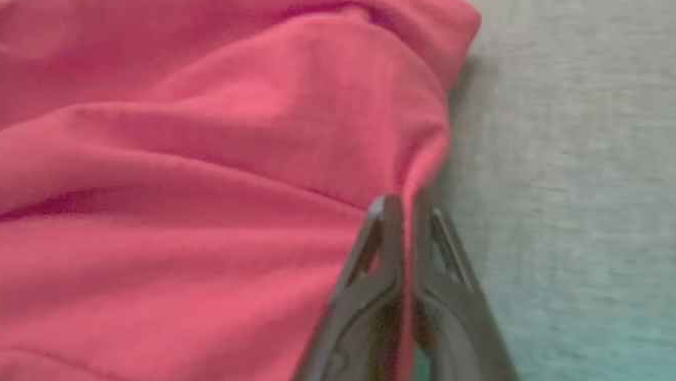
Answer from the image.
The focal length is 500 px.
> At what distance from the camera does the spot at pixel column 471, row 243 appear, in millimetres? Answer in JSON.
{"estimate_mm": 111}
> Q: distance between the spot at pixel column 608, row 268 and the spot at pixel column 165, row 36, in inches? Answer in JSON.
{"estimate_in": 4.8}
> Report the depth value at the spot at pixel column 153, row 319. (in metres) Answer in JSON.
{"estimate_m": 0.102}
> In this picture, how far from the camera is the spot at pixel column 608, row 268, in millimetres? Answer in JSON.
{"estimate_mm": 98}
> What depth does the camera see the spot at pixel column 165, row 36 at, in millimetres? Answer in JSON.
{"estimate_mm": 135}
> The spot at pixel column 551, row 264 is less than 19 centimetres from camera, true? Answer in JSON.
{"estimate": true}
